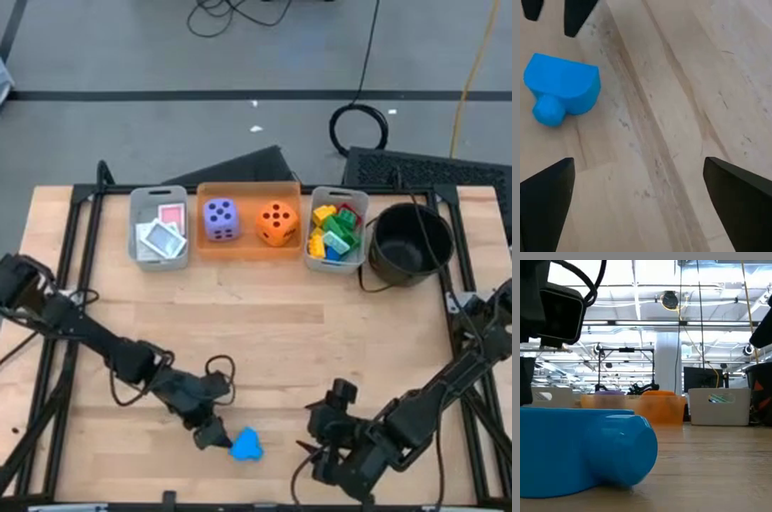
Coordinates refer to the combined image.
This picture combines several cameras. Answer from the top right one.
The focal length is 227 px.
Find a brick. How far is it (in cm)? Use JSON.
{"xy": [562, 83], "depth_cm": 19.4}
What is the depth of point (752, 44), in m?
0.250
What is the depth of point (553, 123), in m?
0.198
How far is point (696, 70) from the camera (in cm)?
23.8
